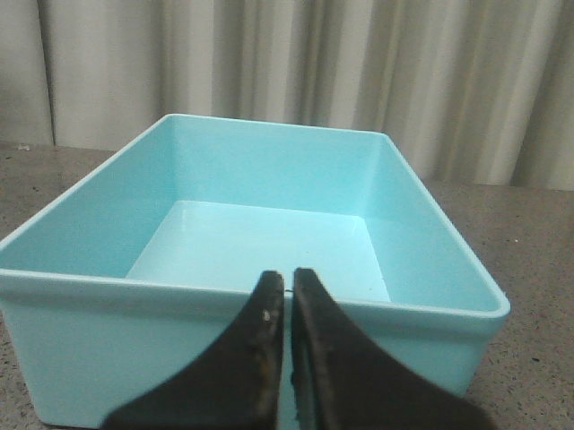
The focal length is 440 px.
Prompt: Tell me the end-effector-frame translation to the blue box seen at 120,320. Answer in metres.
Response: left: 0.075 m, then down: 0.052 m, then forward: 0.074 m

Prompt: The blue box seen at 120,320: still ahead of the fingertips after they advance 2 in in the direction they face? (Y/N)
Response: Y

